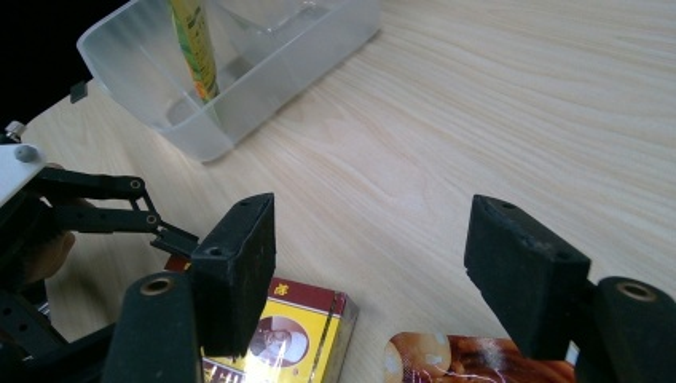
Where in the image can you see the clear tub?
(239, 88)

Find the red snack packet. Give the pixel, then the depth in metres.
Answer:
[471,359], 0.153 metres

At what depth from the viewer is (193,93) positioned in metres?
0.366

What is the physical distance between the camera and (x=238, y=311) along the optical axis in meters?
0.068

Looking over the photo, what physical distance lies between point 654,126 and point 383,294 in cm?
18.0

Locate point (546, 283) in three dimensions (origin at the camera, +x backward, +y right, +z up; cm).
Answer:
(-6.8, 4.1, -1.8)

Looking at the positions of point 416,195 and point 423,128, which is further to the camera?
point 423,128

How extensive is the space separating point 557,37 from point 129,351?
0.315 meters

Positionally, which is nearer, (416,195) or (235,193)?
(416,195)

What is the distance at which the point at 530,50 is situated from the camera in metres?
0.258

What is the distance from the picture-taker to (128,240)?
273 mm

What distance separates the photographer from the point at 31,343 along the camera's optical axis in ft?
0.510

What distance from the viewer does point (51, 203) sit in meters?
0.188

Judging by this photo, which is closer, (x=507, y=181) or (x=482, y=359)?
(x=482, y=359)

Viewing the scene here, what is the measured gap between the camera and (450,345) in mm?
159

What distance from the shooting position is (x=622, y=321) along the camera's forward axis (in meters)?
0.057

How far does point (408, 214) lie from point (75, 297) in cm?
25.1

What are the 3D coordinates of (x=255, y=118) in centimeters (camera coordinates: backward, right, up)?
(-28.7, -6.8, 6.0)
